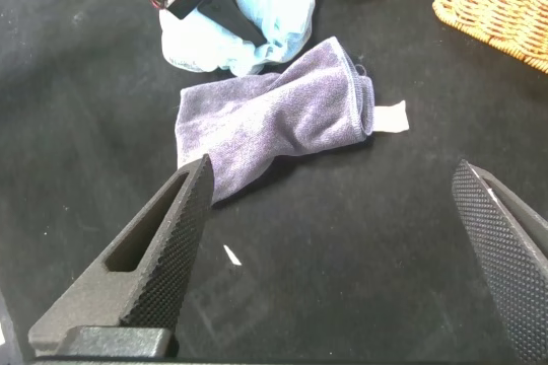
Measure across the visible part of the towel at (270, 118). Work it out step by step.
True span ≈ 17.4 cm
Edge pixels: (178, 154), (371, 79)
Span in pixels = √((371 - 178)² + (154 - 79)²) = 207 px
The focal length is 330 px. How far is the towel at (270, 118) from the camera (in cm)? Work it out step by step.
Depth = focal length · true span / span in pixels = 330 · 17.4 / 207 = 27.7 cm
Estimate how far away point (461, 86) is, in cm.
26.5
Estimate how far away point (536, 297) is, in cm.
7.6
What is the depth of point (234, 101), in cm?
30.0
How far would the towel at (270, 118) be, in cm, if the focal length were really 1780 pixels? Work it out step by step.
Depth = focal length · true span / span in pixels = 1780 · 17.4 / 207 = 149.6 cm
